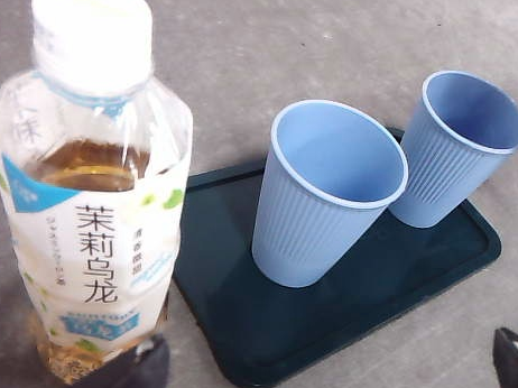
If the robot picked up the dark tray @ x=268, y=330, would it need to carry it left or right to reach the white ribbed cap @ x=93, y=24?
left
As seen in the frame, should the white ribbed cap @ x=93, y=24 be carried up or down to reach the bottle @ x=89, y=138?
down
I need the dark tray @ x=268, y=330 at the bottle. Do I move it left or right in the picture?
left
